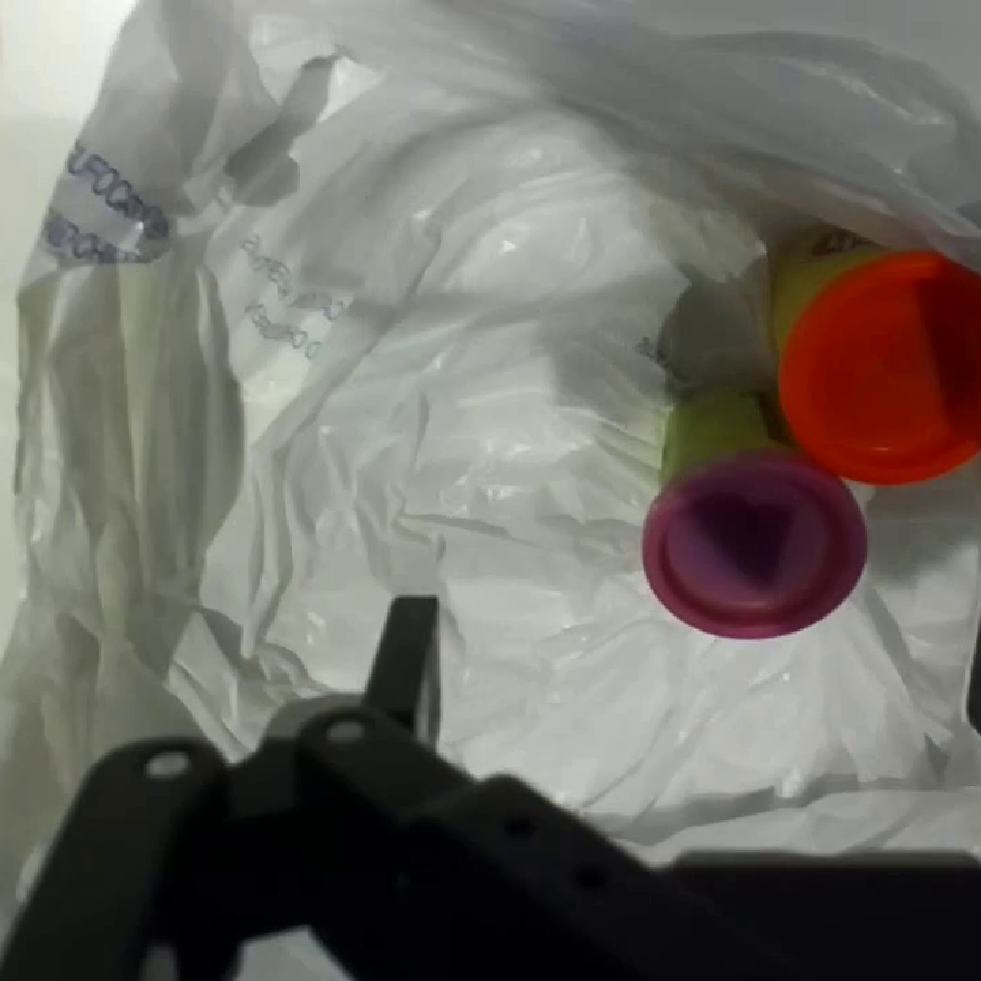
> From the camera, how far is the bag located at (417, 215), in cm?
23.8 cm
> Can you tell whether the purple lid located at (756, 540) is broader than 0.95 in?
yes
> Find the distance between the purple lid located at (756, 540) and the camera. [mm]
234 mm
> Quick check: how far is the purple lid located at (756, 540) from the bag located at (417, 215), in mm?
111 mm
